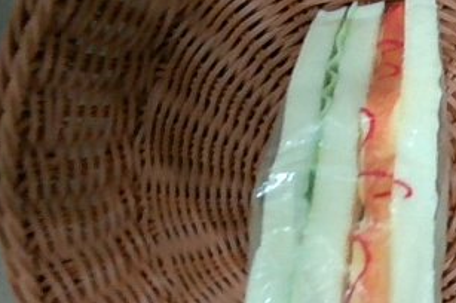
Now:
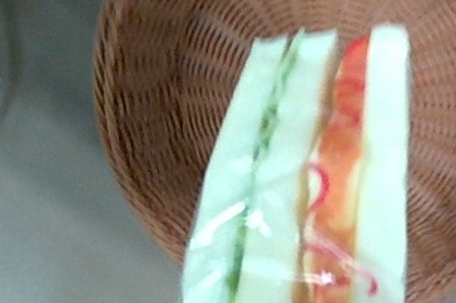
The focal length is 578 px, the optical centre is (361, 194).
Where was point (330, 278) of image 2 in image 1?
moved
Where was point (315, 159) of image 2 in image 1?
moved
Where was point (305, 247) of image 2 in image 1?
moved
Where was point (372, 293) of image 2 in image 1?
moved
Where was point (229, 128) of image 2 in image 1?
moved
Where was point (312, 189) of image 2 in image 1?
moved
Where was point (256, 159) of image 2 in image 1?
moved
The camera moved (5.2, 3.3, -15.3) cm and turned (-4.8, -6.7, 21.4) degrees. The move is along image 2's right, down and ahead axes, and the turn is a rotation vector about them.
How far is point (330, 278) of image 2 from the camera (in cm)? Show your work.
In image 1: it moved, so can't triangulate
Depth by eye ≈ 12.1 cm
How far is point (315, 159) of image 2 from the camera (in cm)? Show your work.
In image 1: it moved, so can't triangulate
Depth by eye ≈ 13.7 cm
